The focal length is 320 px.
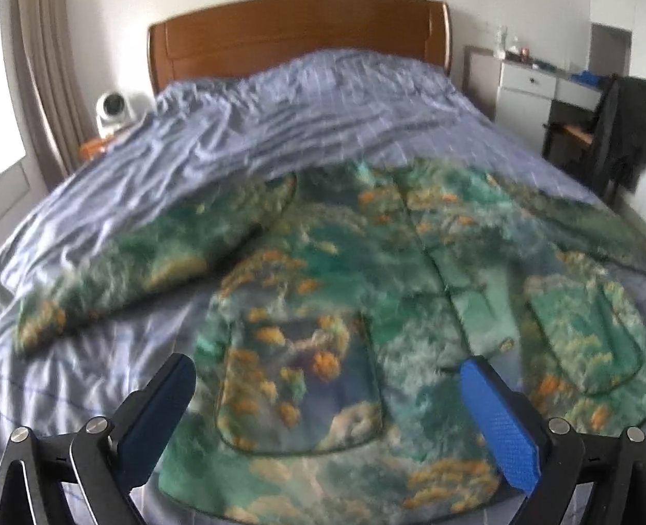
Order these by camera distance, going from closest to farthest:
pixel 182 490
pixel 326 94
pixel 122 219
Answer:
pixel 182 490
pixel 122 219
pixel 326 94

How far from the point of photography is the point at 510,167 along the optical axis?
63.5 centimetres

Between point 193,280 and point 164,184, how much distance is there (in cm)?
37.1

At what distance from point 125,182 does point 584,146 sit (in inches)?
92.40

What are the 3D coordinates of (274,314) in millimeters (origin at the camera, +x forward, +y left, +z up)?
(321, 49, -53)

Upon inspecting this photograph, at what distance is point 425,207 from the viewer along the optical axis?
1.603 ft

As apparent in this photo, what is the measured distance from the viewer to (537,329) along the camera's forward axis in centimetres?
26.8

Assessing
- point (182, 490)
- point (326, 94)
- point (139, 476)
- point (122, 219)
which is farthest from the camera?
point (326, 94)

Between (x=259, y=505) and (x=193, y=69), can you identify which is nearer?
(x=259, y=505)

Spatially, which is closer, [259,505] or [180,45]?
[259,505]

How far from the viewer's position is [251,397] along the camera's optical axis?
0.248 metres

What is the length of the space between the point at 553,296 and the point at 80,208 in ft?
2.925

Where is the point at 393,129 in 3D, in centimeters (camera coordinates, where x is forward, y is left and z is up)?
(86.5, -20.6, 38.9)

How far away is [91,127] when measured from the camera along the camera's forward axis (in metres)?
1.739

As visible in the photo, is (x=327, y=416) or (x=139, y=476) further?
(x=327, y=416)

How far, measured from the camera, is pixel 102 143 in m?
1.459

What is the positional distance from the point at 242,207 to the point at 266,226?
0.255ft

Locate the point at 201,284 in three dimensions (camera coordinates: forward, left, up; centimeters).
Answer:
(38.2, 15.3, -2.8)

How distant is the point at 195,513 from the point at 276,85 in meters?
1.571

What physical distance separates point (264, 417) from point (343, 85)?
139.8cm

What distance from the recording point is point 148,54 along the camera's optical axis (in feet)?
4.605

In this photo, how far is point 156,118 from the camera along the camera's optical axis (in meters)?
1.176

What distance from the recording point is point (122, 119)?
5.376 feet
